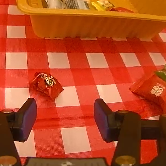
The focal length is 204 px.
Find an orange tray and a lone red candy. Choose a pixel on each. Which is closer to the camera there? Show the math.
Orange tray: at (99, 28), depth ≈ 29.5 cm
Lone red candy: at (46, 85), depth ≈ 21.8 cm
Comparison: 21.8 < 29.5
Closer to the camera: lone red candy
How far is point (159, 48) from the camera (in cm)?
33.2
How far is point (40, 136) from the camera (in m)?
0.191
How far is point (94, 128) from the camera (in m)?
0.208
